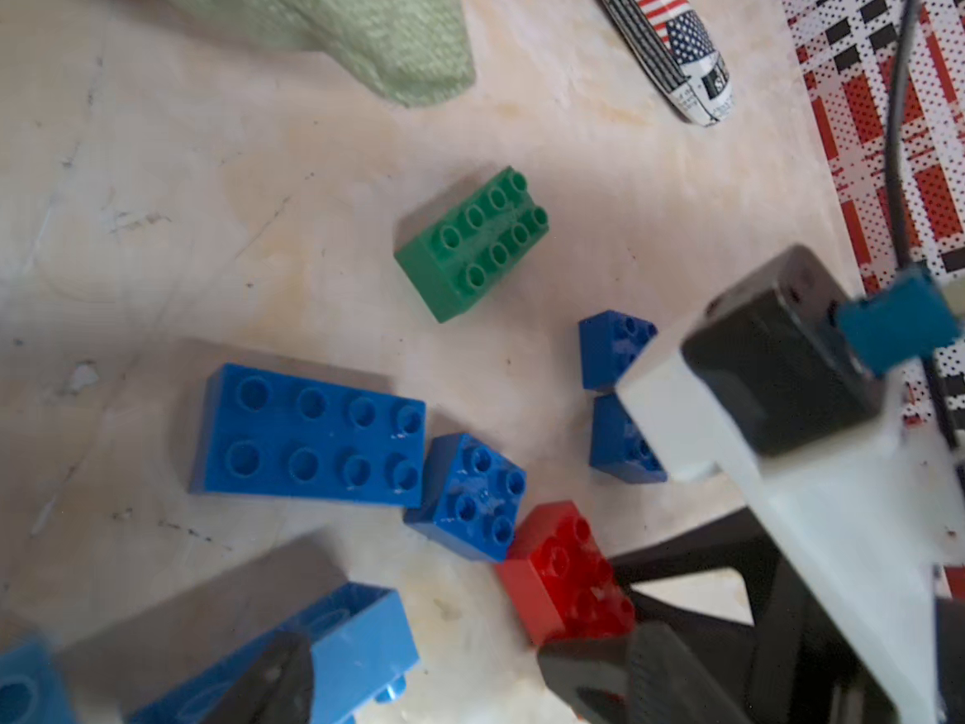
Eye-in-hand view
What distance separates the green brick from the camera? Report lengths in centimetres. 21.0 cm.
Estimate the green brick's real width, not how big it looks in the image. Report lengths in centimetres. Probably around 3.0 cm.
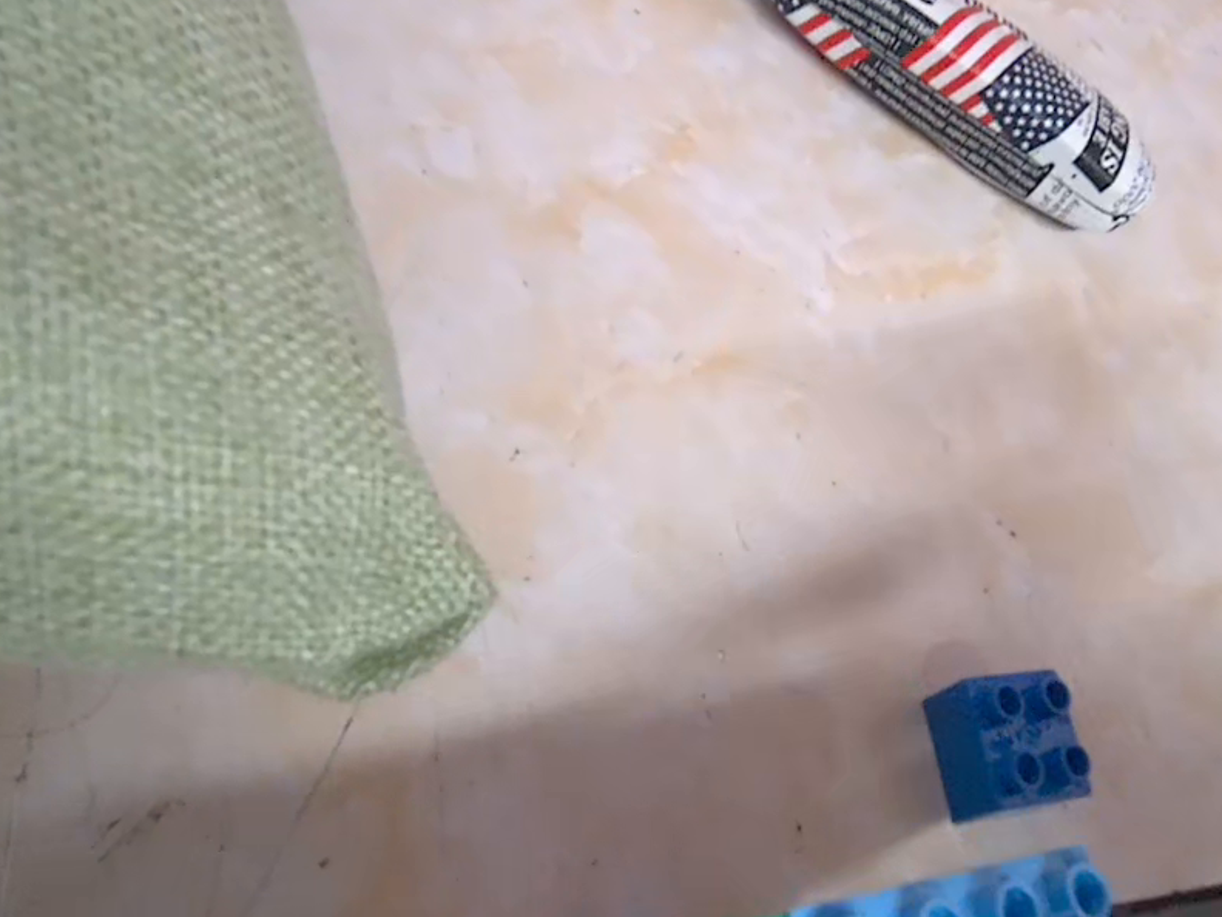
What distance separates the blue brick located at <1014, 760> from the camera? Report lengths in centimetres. 25.3 cm.
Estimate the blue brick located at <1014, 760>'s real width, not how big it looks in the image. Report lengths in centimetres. Probably around 3.4 cm.
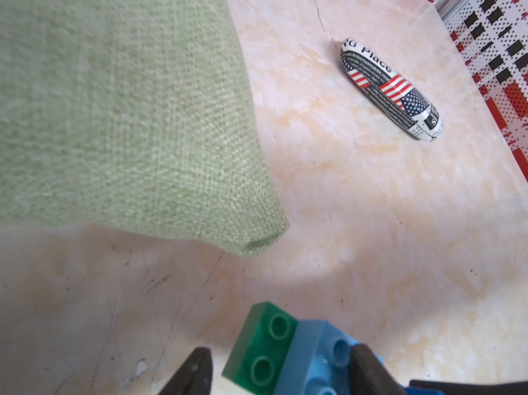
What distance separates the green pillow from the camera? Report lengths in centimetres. 6.6 cm.
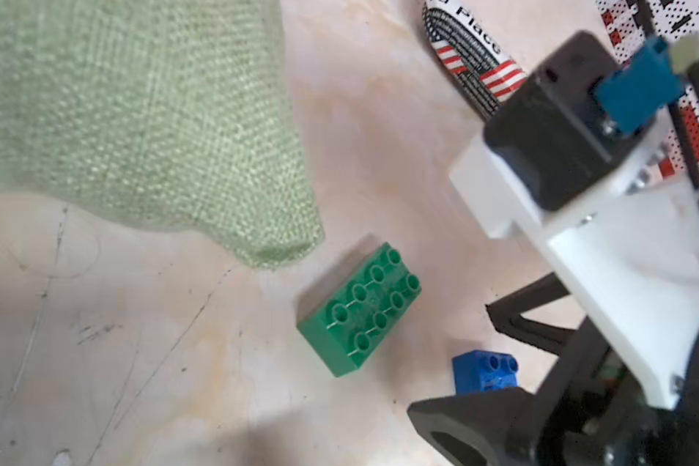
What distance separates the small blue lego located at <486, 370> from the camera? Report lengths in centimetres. 27.4 cm.
